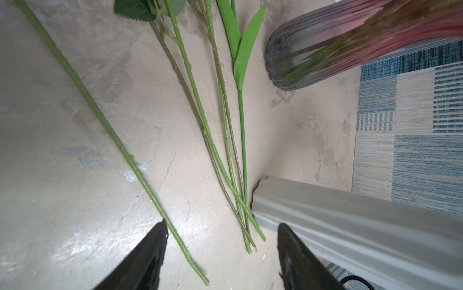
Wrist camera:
Straight-line range from the fingertips to the big leaf at (249,35): 22.7 cm.
The sideways and vertical offset from the gripper's axis to the flower stem at (71,74) is 12.3 cm left and 7.4 cm up.
The axial distance from the jaws to the flower stem at (71,74) is 7.7 cm.
